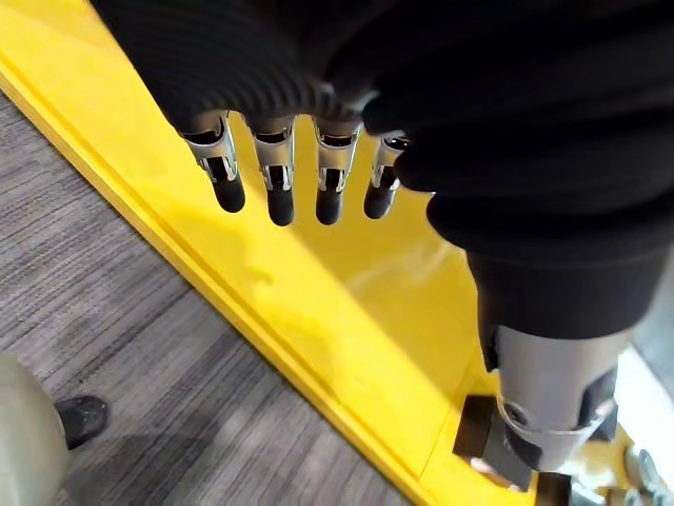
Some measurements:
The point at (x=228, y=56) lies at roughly 6.0 cm from the camera.
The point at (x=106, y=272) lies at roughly 49.4 cm from the camera.
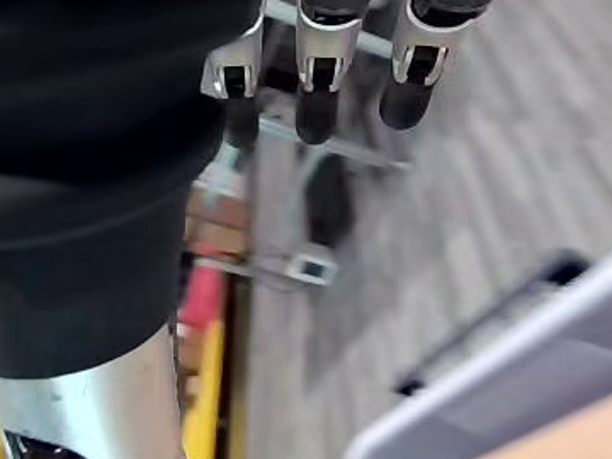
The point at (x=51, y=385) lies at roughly 6.5 cm from the camera.
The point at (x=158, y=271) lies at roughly 6.4 cm from the camera.
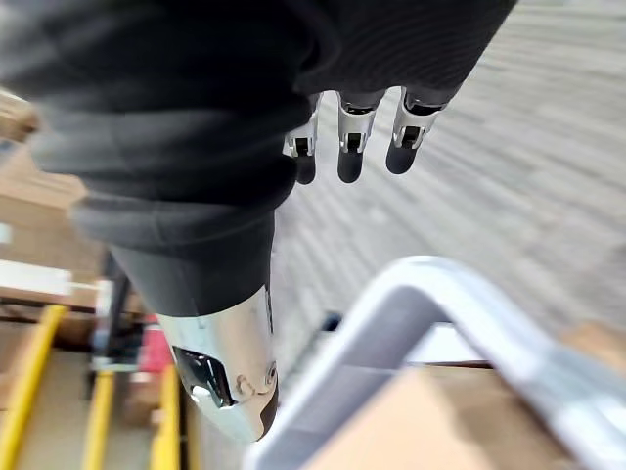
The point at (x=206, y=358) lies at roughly 7.2 cm from the camera.
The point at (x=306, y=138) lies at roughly 14.9 cm from the camera.
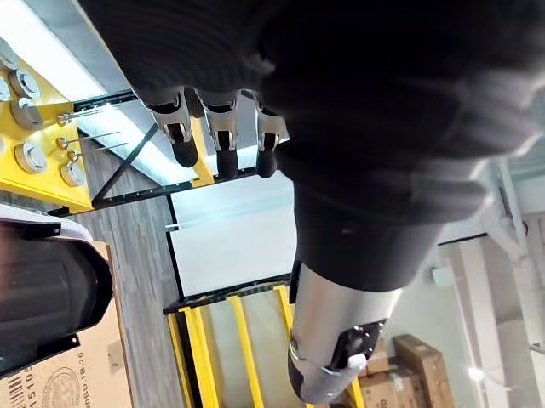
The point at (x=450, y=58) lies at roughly 3.9 cm from the camera.
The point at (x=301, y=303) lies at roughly 7.7 cm from the camera.
